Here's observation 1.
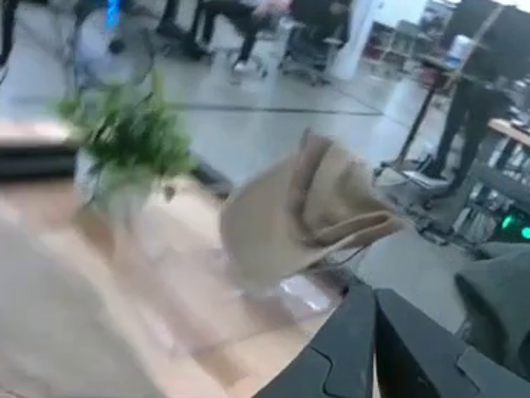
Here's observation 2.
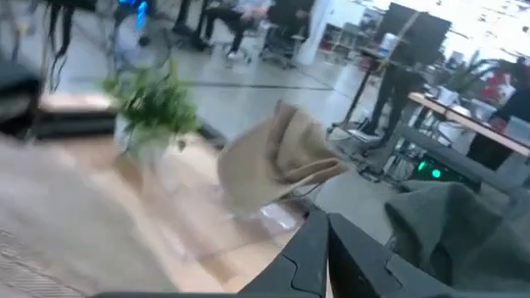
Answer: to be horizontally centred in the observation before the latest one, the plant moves right.
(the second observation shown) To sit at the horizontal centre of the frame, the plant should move right.
